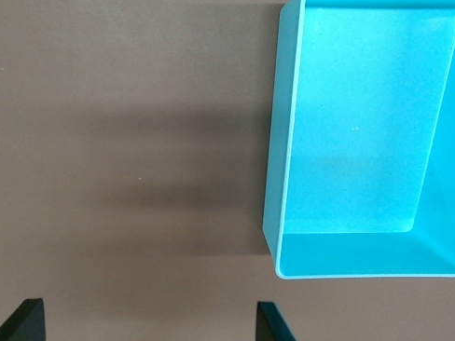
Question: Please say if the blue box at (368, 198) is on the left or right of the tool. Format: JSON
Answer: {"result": "right"}

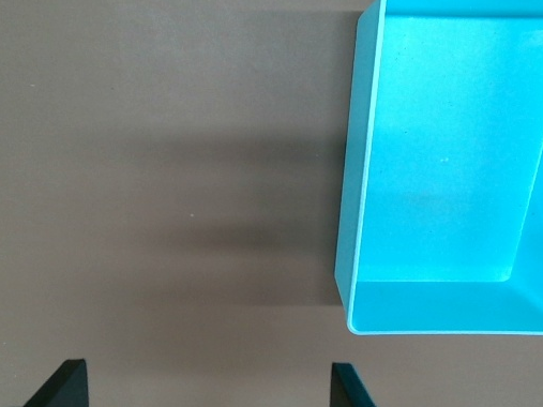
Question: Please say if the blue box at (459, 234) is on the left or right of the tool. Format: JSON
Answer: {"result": "right"}

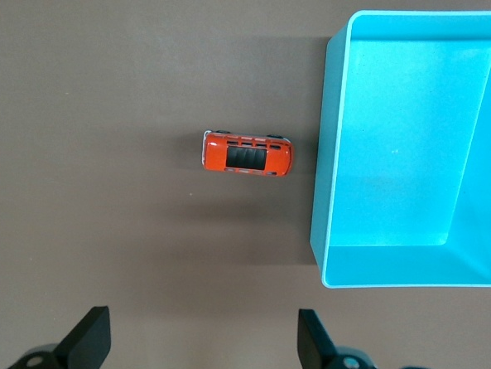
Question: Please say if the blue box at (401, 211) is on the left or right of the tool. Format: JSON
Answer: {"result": "right"}

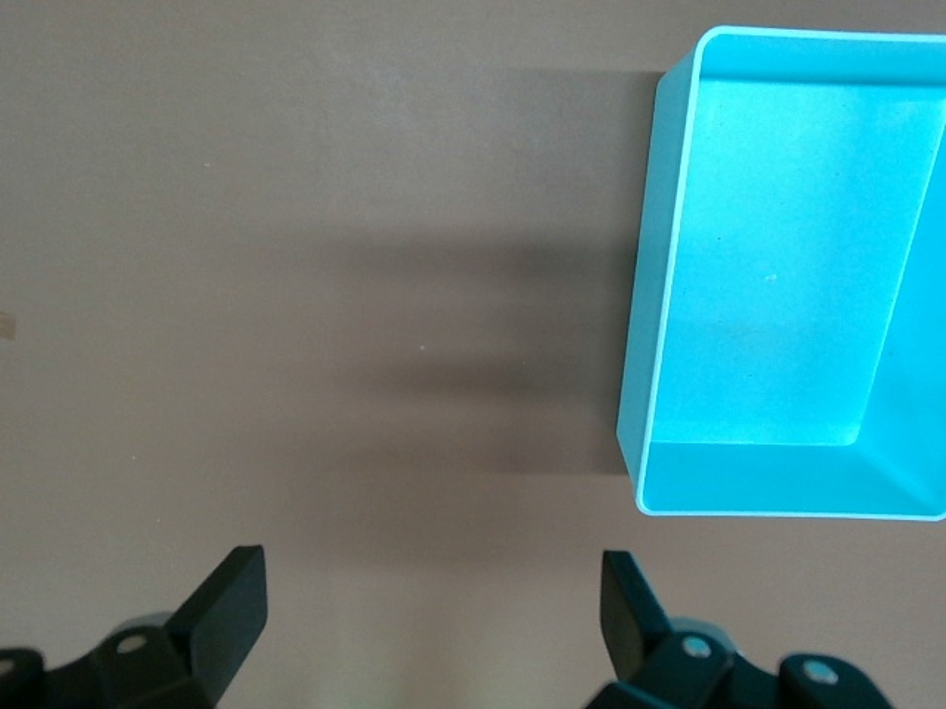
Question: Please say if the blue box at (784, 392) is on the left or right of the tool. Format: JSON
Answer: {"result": "right"}

